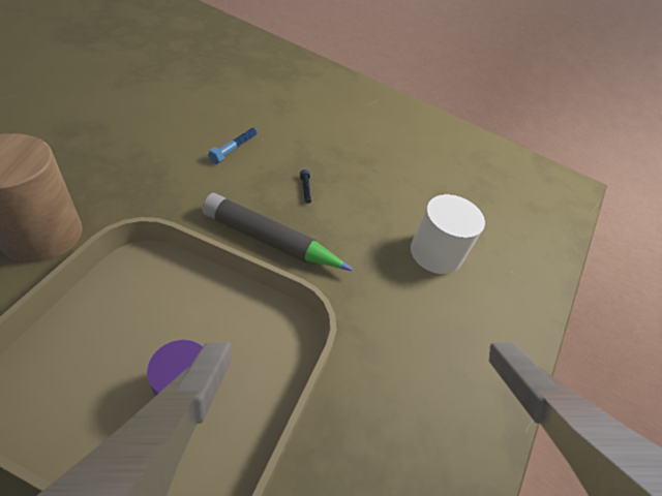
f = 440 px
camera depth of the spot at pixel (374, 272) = 0.335 meters.
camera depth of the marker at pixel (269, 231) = 0.323 meters.
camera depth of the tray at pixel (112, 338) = 0.267 meters.
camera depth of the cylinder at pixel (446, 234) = 0.313 meters.
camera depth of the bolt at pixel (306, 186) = 0.376 meters.
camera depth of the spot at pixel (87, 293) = 0.284 meters.
